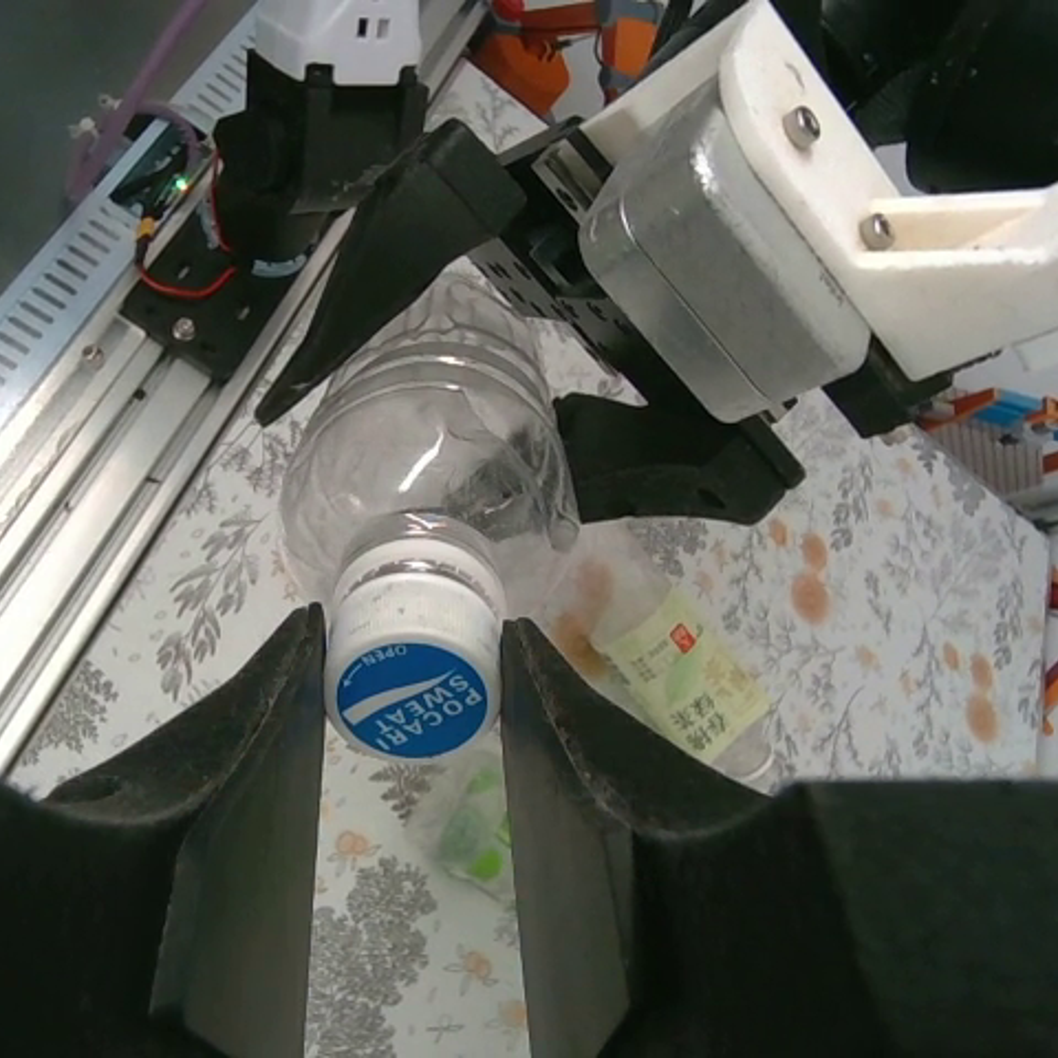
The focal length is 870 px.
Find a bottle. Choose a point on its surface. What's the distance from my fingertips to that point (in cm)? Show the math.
Where the fingertips would meet: at (417, 637), depth: about 14.9 cm
Bottle: at (430, 523), depth: about 16.0 cm
Forward = object depth - fingertip depth = 16.0 - 14.9 = 1.1 cm
Right of the fingertips: about 0.2 cm
Down from the fingertips: about -2.0 cm
Distance = sqrt(forward^2 + right^2 + down^2) = sqrt(1.1^2 + 0.2^2 + (-2.0)^2) = 2.3 cm
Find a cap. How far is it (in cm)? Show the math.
Position in the image: (419, 605)
Opposite edges: (409, 760), (418, 539)
Size in pixels = sqrt((418 - 409)^2 + (760 - 539)^2) = 221 px
Actual size: about 3.7 cm
Depth = focal length * actual size / size in pixels = 870 * 3.7 / 221 = 14.6 cm
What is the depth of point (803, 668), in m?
0.635
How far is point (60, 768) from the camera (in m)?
0.402
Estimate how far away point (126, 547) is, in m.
0.444
